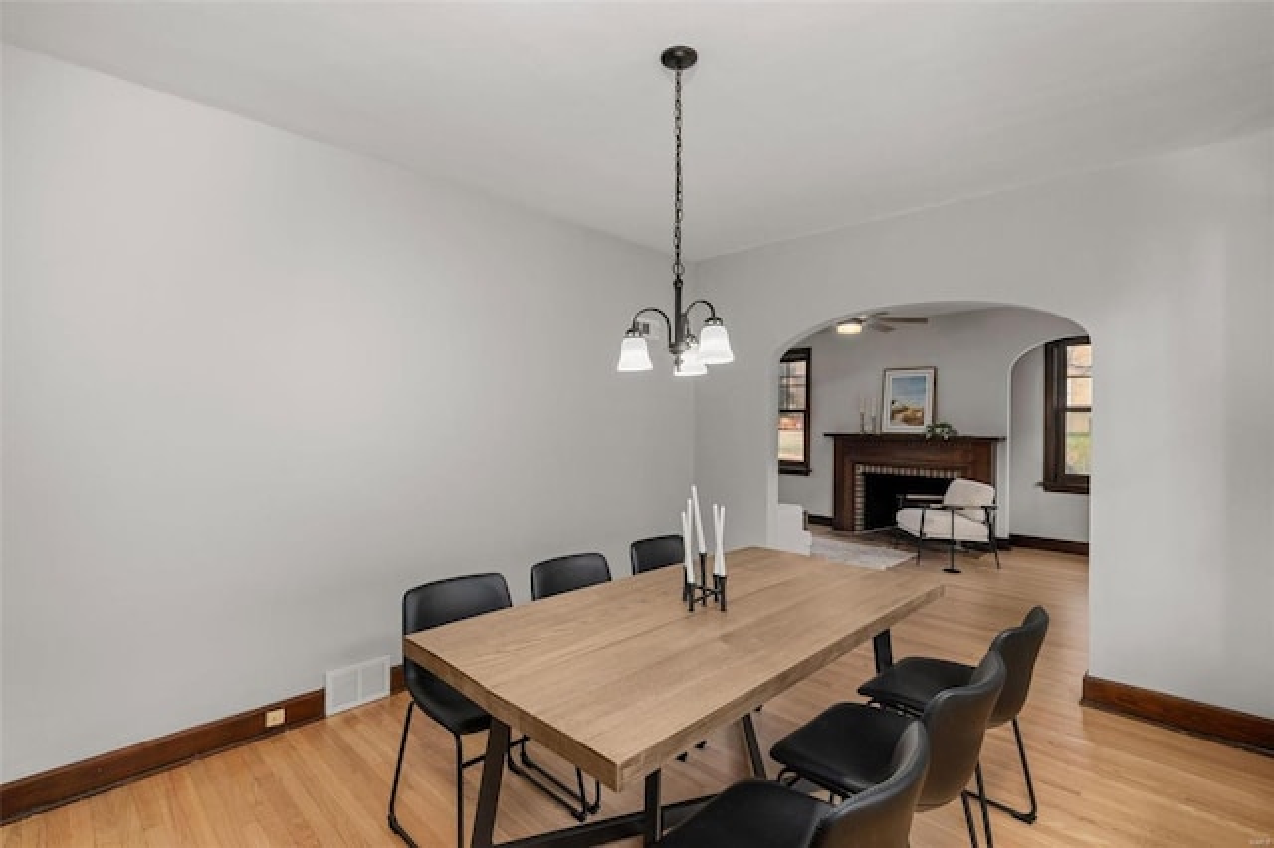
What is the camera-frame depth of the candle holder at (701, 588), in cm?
225.6
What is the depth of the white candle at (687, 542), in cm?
219.0
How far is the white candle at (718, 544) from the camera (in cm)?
223.3
